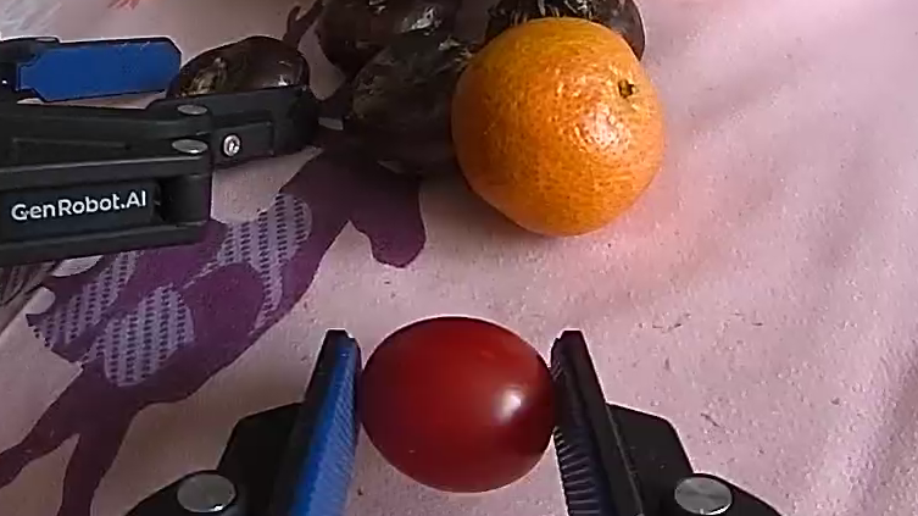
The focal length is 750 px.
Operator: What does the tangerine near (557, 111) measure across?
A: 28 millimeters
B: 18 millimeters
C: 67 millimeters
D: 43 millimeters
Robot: D
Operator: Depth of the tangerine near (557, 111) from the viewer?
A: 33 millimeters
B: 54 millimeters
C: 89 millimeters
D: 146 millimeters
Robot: D
